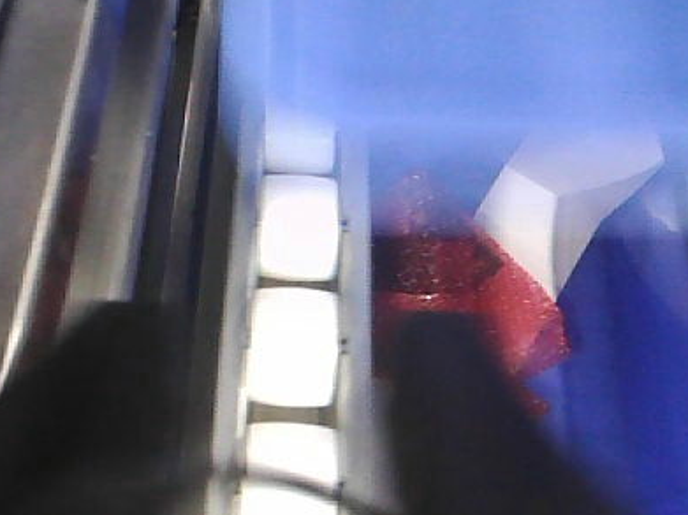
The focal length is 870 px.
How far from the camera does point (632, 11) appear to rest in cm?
30.7

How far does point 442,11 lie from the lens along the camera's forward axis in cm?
29.6

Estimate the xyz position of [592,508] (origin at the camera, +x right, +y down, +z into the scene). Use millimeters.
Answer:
(21, 22, 80)

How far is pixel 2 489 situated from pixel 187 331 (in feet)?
0.694

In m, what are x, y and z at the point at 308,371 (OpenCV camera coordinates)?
(-0.009, 0.029, 0.228)

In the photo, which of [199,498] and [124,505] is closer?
[124,505]

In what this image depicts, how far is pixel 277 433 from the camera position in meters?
0.221

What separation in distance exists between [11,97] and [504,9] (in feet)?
0.553

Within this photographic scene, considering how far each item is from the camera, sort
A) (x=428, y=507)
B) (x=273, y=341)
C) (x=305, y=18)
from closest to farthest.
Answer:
(x=428, y=507), (x=273, y=341), (x=305, y=18)

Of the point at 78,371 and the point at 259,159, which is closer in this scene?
the point at 78,371

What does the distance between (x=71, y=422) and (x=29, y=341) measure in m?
0.144

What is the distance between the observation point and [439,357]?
4.07 inches

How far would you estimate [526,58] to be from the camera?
0.963 ft

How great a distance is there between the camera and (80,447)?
0.086 m

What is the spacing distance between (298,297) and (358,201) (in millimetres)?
69

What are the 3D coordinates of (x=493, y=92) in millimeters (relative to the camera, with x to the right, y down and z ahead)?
(50, -55, 291)

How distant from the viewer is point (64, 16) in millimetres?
233

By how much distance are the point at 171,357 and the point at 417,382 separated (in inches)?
1.19

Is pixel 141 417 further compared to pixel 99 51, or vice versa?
pixel 99 51

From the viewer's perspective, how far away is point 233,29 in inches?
10.23

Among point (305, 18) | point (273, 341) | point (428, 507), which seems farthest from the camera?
point (305, 18)

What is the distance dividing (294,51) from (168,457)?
0.205 metres

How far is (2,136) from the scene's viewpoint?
206mm
